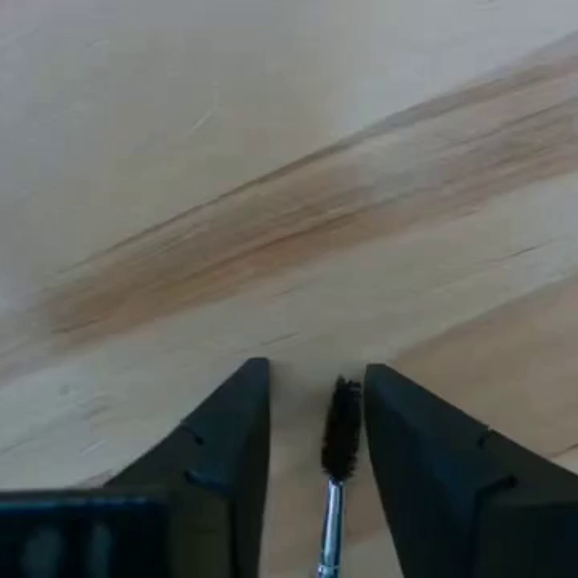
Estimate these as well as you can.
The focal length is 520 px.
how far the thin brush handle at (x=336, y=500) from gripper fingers 3 cm in a straight line.
